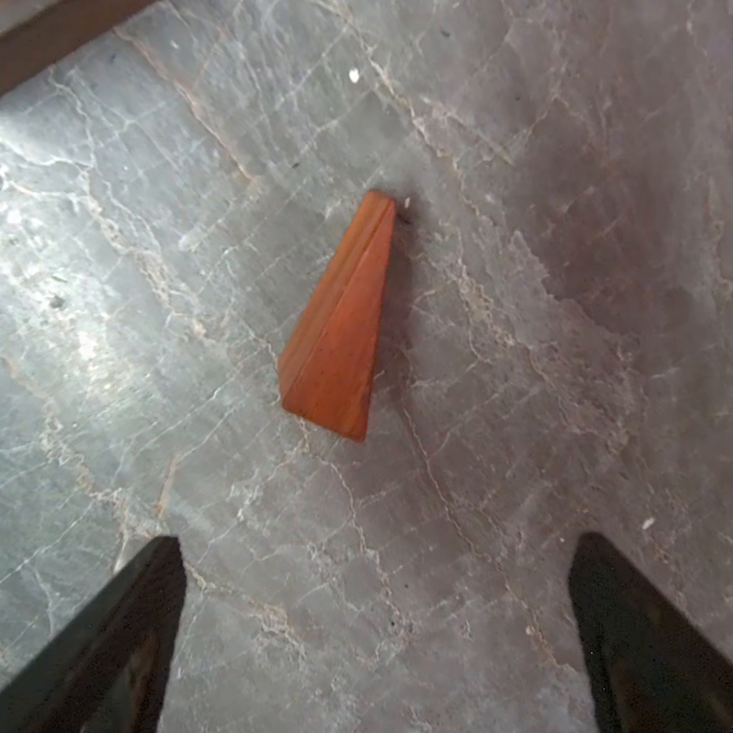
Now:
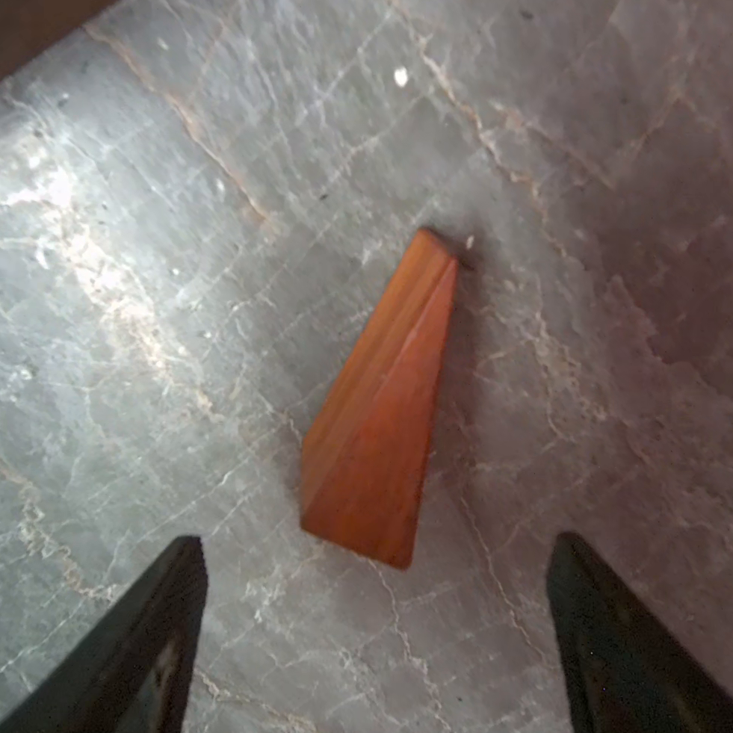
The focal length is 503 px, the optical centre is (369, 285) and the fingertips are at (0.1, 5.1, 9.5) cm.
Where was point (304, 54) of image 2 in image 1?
[282, 55]
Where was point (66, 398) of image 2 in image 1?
[86, 324]
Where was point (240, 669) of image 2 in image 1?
[224, 563]
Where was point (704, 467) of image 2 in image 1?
[589, 383]
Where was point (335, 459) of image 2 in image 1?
[307, 353]
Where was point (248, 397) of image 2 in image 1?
[235, 325]
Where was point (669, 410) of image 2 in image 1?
[560, 337]
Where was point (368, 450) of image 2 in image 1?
[333, 344]
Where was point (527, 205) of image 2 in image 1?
[449, 175]
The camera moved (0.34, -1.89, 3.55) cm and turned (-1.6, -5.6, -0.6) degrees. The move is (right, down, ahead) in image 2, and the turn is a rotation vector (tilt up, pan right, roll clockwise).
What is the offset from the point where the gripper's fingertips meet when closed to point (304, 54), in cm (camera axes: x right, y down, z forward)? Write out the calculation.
Same point in image 1: (282, 55)
Lens distortion: small
Corrected for the turn = (282, 55) rotated by (1.6, 5.6, 0.6) degrees = (334, 40)
Disparity in x = 334 - 304 = 30 px
Pixels from centre = 334 - 369 = -35 px
Depth = (focal length * move right - pixels from centre * move ahead) / disparity = (503 * 0.34 - (-35) * 3.55) / 30 = (171.02 - (-124.25)) / 30 = 295.27 / 30 = 9.8 cm
Right of the camera ~ -1.3 cm
Down from the camera ~ -4.2 cm
Offset = (right, down, depth) - fingertips = (-1.3, -4.2, 9.8) - (0.1, 5.1, 9.5) = (-1.4, -9.3, 0.3) cm
Between the fingers? no
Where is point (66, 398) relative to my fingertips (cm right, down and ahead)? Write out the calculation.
Same point in image 1: (86, 324)
Lens distortion: small
Corrected for the turn = (86, 324) rotated by (1.6, 5.6, 0.6) degrees = (148, 306)
Disparity in y = 306 - 398 = -92 px
Pixels from centre = 306 - 285 = 21 px
Depth = (focal length * move down - pixels from centre * move ahead) / disparity = (503 * (-1.89) - 21 * 3.55) / (-92) = (-950.67 - 74.55) / (-92) = -1025.22 / (-92) = 11.1 cm
Right of the camera = (x - centre x) * depth / focal length = (66 - 369) * 11.1 / 503 = -6.7 cm
Down from the camera = (y - centre y) * depth / focal length = (398 - 285) * 11.1 / 503 = 2.5 cm
Offset = (right, down, depth) - fingertips = (-6.7, 2.5, 11.1) - (0.1, 5.1, 9.5) = (-6.8, -2.6, 1.6) cm
Between the fingers? no
